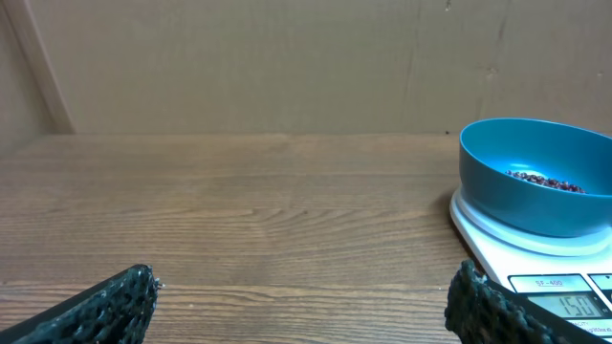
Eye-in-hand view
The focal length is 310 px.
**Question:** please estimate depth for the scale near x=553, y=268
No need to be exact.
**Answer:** Its depth is about 287 millimetres.

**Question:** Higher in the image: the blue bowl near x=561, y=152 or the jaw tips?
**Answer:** The blue bowl near x=561, y=152 is higher in the image.

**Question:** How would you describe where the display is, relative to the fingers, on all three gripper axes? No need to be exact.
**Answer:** Shift 220 millimetres right, 142 millimetres down and 113 millimetres forward.

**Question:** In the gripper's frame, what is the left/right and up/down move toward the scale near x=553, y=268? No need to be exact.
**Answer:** The in-plane displacement from the gripper axis to the scale near x=553, y=268 amounts to 230 millimetres right and 134 millimetres down.

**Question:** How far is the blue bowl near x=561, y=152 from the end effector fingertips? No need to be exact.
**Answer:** 417 millimetres away.

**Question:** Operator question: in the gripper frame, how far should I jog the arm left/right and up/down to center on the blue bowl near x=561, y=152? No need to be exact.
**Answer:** To center the blue bowl near x=561, y=152 on the tool axis, the gripper moves 307 millimetres right and 68 millimetres down.

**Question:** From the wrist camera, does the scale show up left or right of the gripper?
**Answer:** Should be right.

